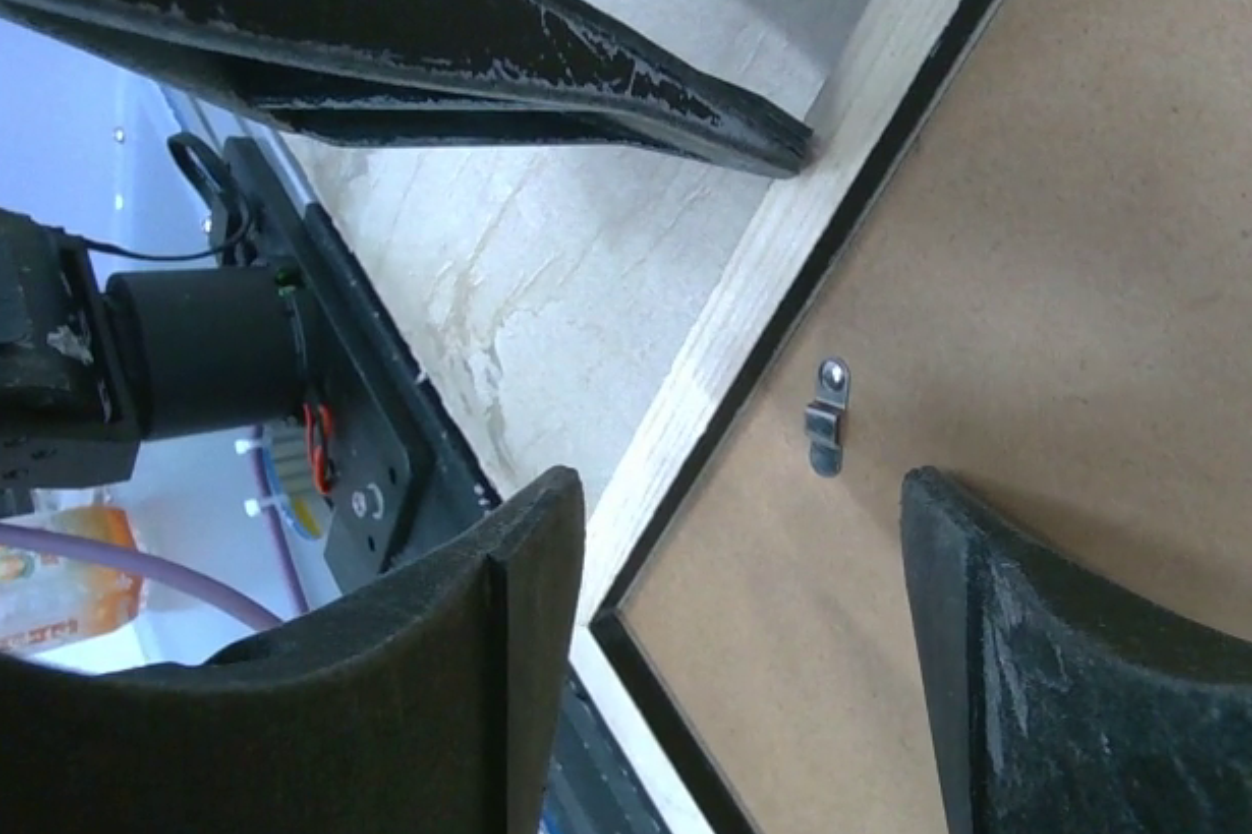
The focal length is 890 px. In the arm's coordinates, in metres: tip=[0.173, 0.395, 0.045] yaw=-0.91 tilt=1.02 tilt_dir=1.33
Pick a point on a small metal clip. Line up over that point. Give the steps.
Small metal clip: at (827, 409)
Spot straight below the gripper: (843, 459)
Error right in the image: about -0.003 m
Error up in the image: about 0.009 m
Image right, in the arm's axes = (cos(yaw), sin(yaw)) = (cos(-0.91), sin(-0.91)) = (0.614, -0.790)
Image up, in the arm's axes = (-sin(yaw), cos(yaw)) = (0.790, 0.614)
Move = error right * image right + error up * image up = -0.003 * (0.614, -0.790) + 0.009 * (0.790, 0.614) = (0.005, 0.008) m
Goal = tip + move = (0.173, 0.395) + (0.005, 0.008) = (0.178, 0.403) m
Length of the move = sqrt(0.005^2 + 0.008^2) = 0.009 m
Lined up to begin with (within 0.02 m)? 0.009 < 0.02, so yes
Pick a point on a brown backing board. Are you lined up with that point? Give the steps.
Brown backing board: at (1206, 308)
Spot straight below the gripper: (843, 459)
Error right in the image: about 0.062 m
Error up in the image: about 0.031 m
Image right, in the arm's axes = (cos(yaw), sin(yaw)) = (cos(-0.91), sin(-0.91)) = (0.614, -0.790)
Image up, in the arm's axes = (-sin(yaw), cos(yaw)) = (0.790, 0.614)
Move = error right * image right + error up * image up = 0.062 * (0.614, -0.790) + 0.031 * (0.790, 0.614) = (0.063, -0.030) m
Goal = tip + move = (0.173, 0.395) + (0.063, -0.030) = (0.236, 0.365) m
Length of the move = sqrt(0.063^2 + (-0.030)^2) = 0.070 m
Lined up (within 0.02 m)? 0.070 >= 0.02, so no
